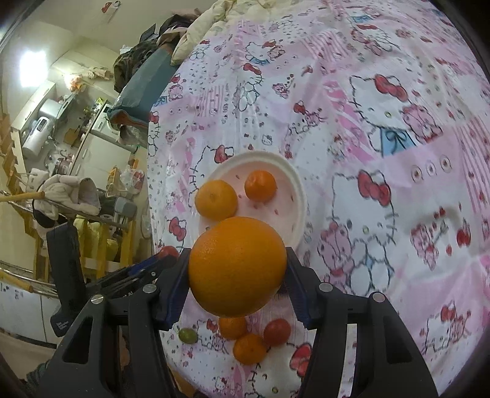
**Question:** Pulling a blind down over this picture from the top, which disappears first: the small orange fruit located at [261, 187] or the big orange located at [237, 261]? Answer in JSON.
**Answer:** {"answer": "the small orange fruit"}

**Question:** With a depth crop keeping only points closer than some threshold, which of the small orange fruit located at [261, 187] or the big orange located at [237, 261] could be kept while the other is removed? Answer in JSON.
**Answer:** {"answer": "the big orange"}

**Question:** If a torch held at the camera lights two identical objects, which ends up lit more weakly, the big orange located at [237, 261] or the small orange fruit located at [261, 187]? Answer in JSON.
**Answer:** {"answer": "the small orange fruit"}

**Question:** Within the frame, could more equal-width items be lined up side by side to the right of the cartoon-cat-print cloth located at [371, 95] than to its left? Answer in JSON.
**Answer:** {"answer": "no"}

